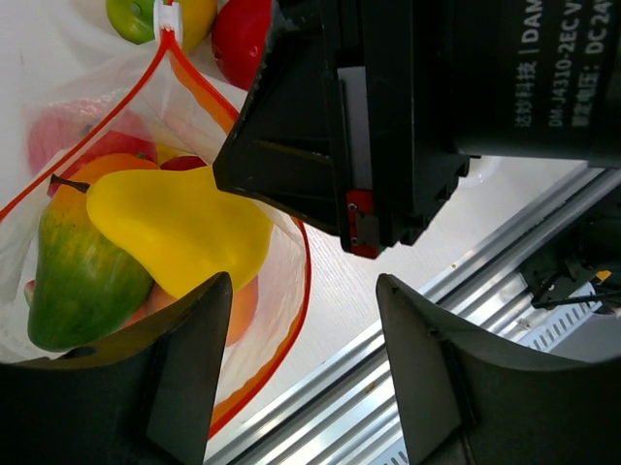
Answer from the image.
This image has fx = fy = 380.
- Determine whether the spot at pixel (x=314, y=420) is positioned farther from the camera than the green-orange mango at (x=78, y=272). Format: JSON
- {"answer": true}
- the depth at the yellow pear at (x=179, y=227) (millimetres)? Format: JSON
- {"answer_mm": 183}
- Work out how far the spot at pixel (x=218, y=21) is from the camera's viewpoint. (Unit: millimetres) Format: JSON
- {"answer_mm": 294}
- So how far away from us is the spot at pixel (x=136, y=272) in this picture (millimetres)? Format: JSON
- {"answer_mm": 207}
